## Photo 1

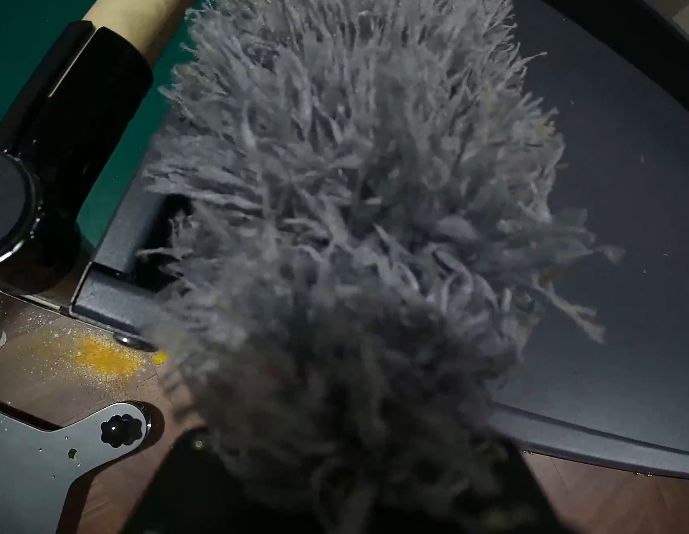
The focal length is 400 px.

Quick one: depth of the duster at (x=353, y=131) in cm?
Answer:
7.5
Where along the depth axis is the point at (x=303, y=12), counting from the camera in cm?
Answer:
8.4
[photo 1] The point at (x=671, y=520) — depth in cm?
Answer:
120.0
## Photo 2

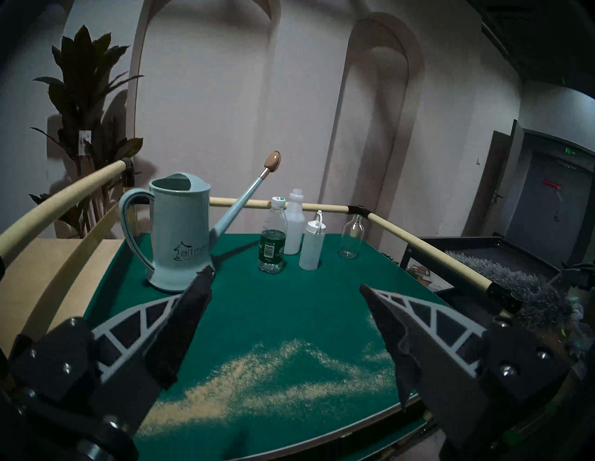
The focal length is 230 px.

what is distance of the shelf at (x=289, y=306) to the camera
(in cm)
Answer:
45.8
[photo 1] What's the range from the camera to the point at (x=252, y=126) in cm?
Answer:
7.9
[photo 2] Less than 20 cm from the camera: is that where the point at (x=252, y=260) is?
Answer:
No
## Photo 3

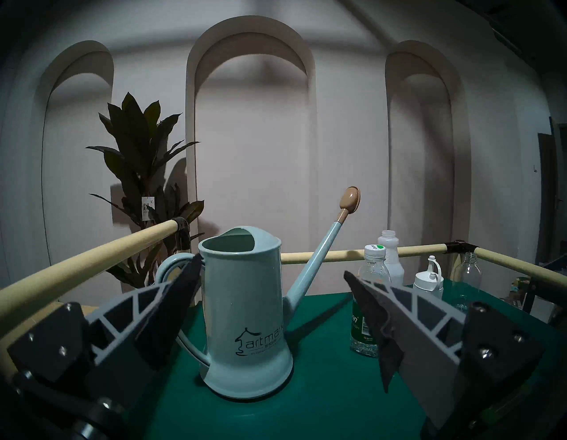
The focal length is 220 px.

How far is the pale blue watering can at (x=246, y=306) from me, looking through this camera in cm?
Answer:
25.2
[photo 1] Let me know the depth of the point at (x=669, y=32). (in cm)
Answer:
28.4
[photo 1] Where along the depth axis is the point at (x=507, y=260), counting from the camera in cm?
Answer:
7.4
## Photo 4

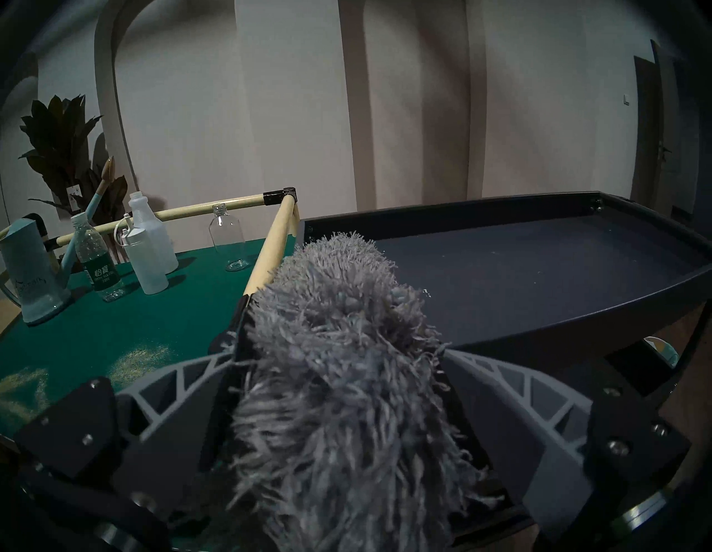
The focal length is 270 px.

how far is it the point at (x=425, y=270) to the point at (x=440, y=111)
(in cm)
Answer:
159.9
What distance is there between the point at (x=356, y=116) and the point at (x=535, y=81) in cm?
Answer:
111.6
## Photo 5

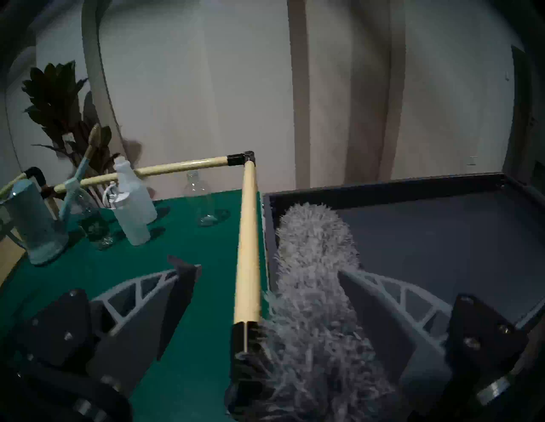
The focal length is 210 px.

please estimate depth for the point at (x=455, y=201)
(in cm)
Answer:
43.2
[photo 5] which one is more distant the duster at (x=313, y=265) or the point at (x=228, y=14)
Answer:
point at (x=228, y=14)
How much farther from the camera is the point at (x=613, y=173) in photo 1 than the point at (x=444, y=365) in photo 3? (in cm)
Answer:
24.0
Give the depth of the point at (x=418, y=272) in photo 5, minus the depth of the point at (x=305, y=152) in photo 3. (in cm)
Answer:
-120.4
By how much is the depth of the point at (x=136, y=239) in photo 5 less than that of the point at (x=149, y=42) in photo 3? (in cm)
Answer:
65.8
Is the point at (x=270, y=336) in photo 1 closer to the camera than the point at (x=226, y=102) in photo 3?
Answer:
Yes
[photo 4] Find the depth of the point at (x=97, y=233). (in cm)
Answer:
45.9
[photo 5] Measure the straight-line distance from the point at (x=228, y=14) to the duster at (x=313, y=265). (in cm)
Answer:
143.2
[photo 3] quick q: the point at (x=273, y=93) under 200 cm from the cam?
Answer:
Yes
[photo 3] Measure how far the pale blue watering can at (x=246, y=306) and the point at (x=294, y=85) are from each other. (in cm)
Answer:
159.4
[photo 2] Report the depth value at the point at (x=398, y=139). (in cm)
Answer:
199.1
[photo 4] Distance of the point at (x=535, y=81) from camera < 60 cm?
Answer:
No
